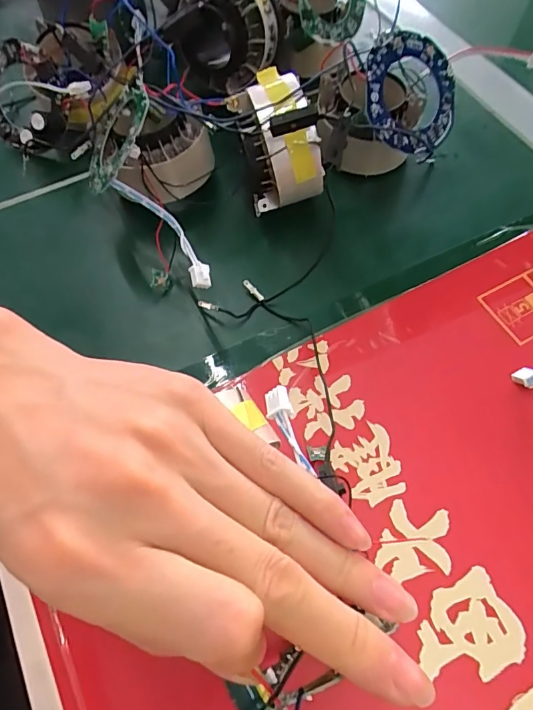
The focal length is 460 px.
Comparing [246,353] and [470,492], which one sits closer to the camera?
[470,492]

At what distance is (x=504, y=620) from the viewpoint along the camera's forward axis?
0.641 feet

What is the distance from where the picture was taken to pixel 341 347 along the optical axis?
0.834 ft

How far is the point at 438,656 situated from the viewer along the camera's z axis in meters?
0.190

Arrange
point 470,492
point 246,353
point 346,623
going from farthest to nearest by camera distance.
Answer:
point 246,353, point 470,492, point 346,623

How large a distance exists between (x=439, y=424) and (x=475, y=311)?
0.243 ft

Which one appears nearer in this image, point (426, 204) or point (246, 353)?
point (246, 353)

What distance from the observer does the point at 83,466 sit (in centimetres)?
12.1

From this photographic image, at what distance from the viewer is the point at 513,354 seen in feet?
0.820

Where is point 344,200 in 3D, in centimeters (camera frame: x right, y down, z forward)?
(5.1, -10.2, 30.2)

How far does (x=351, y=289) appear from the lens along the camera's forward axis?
0.889ft

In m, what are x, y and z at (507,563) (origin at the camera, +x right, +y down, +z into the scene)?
(0.108, 0.093, 0.205)

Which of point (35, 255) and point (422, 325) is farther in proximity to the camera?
point (35, 255)

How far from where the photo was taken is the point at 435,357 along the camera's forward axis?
0.251 metres

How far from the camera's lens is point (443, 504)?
0.711 ft

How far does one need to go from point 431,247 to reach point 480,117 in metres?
0.132

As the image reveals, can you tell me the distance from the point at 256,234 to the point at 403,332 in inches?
4.34

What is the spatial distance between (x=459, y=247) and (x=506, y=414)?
0.107 m

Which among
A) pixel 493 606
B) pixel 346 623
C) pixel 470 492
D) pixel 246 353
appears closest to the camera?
pixel 346 623

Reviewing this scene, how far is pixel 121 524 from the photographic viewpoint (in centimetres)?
11.5

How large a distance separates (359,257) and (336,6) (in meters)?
0.197

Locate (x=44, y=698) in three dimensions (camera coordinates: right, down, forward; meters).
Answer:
(-0.090, 0.140, 0.187)

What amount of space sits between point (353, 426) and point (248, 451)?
0.103 meters
